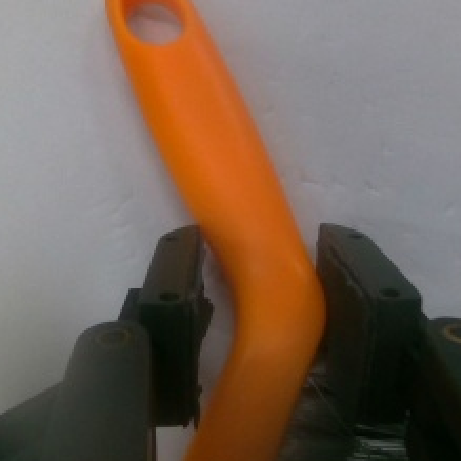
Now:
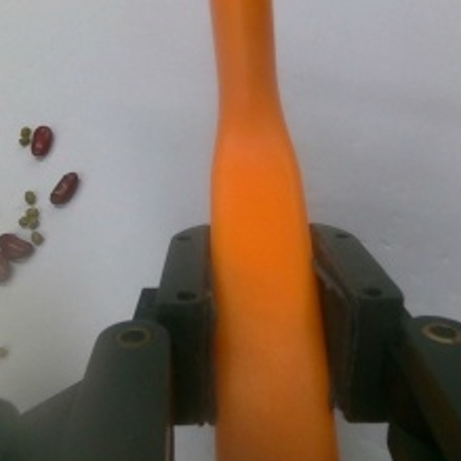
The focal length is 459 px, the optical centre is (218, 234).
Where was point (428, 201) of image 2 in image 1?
[427, 127]
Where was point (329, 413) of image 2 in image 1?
on the gripper
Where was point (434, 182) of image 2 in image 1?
[436, 101]
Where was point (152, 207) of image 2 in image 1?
[36, 130]
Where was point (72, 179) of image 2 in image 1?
out of view
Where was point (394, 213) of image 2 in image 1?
[383, 144]
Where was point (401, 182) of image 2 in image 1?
[391, 100]
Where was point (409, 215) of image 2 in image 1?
[403, 147]
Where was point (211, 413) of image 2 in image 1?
on the gripper
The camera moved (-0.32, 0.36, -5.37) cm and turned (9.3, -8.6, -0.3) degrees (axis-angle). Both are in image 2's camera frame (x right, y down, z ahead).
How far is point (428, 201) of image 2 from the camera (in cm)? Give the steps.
Match in image 1: (427, 127)
Lens distortion: small
With the camera's turn undone = (427, 127) rotated by (-9.3, 8.6, 0.3) degrees = (511, 199)
Parallax in x = 511 - 428 = 83 px
Pixels from centre = 511 - 218 = 293 px
Depth = (focal length * move right - pixels from centre * move ahead) / parallax = (459 * (-0.32) - 293 * (-5.37)) / 83 = (-146.88 - (-1573.41)) / 83 = 1426.53 / 83 = 17.2 cm
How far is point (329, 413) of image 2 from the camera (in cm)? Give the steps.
Match in image 1: it moves with the camera, so can't triangulate
Depth by eye ≈ 7.4 cm
